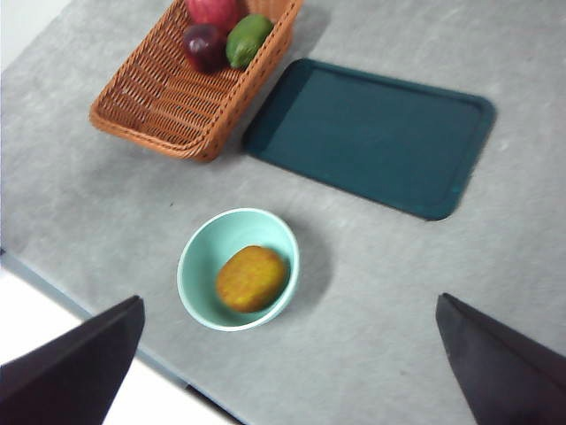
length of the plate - 10.6 inches.
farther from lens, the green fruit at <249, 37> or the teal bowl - The green fruit.
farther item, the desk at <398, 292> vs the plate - The plate.
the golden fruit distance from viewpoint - 14.8 inches.
